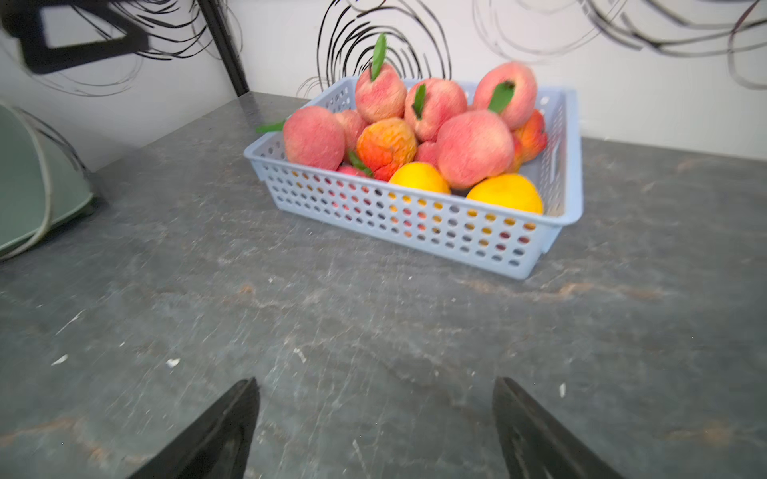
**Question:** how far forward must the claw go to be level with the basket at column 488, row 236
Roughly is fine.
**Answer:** 6in

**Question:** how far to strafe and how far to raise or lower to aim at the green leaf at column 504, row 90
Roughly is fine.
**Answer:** right 5in, up 4in

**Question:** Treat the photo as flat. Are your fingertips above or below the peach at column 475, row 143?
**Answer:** below

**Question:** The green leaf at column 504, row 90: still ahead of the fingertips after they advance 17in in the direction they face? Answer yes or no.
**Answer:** no

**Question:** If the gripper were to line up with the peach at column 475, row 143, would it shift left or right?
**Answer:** right

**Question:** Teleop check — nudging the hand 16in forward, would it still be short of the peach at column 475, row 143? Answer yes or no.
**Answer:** no

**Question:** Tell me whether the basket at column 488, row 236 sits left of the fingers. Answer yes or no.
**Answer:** no

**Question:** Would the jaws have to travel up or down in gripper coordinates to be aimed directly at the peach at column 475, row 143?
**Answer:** up

